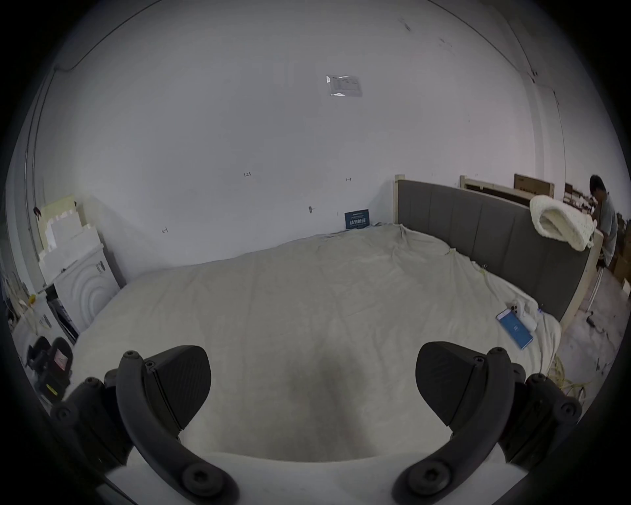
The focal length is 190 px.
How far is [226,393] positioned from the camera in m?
0.331

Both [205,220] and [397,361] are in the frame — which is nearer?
[397,361]

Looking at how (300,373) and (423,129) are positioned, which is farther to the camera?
(423,129)

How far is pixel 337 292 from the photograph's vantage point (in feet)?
2.115

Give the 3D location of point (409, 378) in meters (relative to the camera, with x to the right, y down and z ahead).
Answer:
(0.214, 0.286, 0.327)

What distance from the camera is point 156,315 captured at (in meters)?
0.583

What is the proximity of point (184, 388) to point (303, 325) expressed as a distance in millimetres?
500

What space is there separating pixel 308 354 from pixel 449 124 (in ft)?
6.228

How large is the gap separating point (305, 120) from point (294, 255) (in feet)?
2.613

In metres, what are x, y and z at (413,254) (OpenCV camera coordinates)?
(0.444, 0.008, 0.773)

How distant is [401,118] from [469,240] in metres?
0.980

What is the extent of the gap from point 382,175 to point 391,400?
4.081 ft

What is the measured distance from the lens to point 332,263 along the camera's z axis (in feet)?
2.725

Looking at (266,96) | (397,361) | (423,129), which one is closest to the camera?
(397,361)

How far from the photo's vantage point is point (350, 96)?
2.959ft

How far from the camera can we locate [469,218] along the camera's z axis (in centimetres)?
60.8

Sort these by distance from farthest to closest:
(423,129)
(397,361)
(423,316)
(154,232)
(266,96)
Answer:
1. (423,129)
2. (154,232)
3. (266,96)
4. (423,316)
5. (397,361)

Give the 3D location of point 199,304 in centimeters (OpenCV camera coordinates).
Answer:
(-47.6, 21.3, 65.3)

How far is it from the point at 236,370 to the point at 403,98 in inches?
68.19

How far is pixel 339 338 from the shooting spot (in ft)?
1.537

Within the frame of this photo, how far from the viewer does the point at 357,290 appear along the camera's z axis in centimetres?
63.7

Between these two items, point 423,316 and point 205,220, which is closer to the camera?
point 423,316

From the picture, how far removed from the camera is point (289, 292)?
682 millimetres
